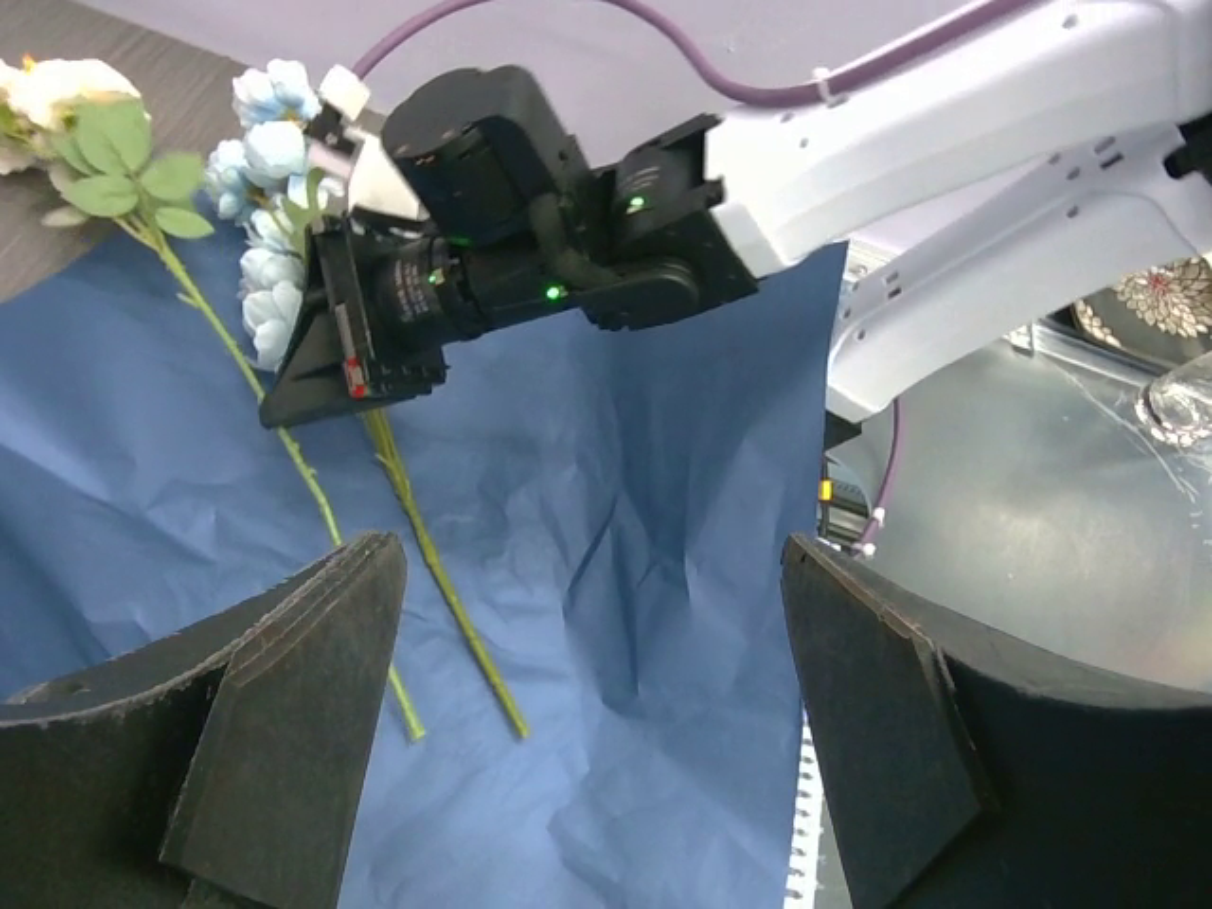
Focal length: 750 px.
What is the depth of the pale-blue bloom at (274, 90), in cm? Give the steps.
Physical size ≈ 4.1 cm
Edges: (272, 61), (278, 120)
Apparent size = √((278 − 272)² + (120 − 61)²) = 59 px
Distance from the camera = focal length × physical size ÷ apparent size = 750 × 4.1 ÷ 59 = 52.1 cm
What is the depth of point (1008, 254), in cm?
32.9
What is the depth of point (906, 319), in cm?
37.2
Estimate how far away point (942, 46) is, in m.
0.27
